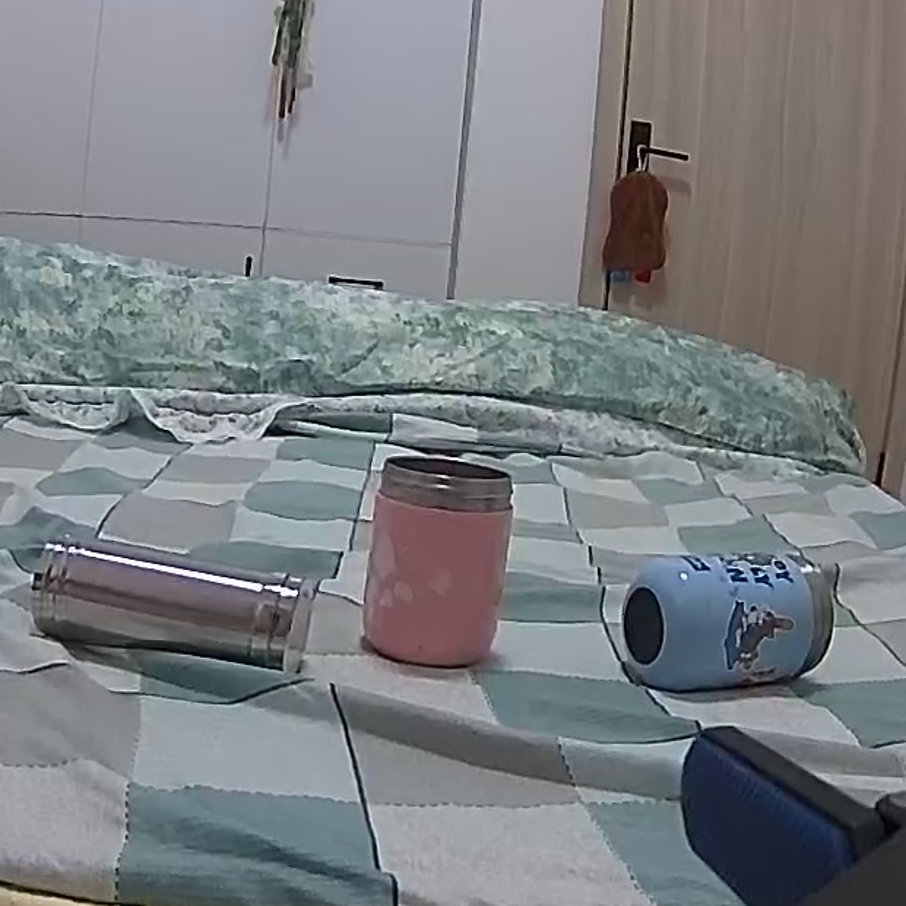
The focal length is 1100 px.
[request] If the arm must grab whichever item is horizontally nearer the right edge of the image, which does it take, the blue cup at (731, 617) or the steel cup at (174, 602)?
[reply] the blue cup
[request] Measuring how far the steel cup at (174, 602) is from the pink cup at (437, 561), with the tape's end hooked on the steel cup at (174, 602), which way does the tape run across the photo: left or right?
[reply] right
